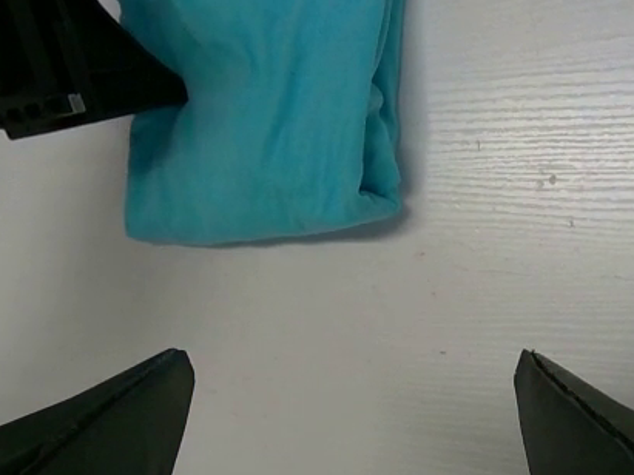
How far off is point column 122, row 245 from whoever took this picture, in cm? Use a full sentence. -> The camera is separated from point column 122, row 245 by 43.3 centimetres.
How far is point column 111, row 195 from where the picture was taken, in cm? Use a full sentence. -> Point column 111, row 195 appears at a camera distance of 44.0 centimetres.
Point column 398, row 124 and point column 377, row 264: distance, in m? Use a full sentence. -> The straight-line distance between point column 398, row 124 and point column 377, row 264 is 0.075 metres.
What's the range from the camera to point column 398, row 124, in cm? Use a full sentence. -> In this image, the depth of point column 398, row 124 is roughly 32.2 centimetres.
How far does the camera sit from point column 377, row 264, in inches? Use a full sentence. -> The distance from the camera to point column 377, row 264 is 12.9 inches.
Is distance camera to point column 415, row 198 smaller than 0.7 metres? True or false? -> True
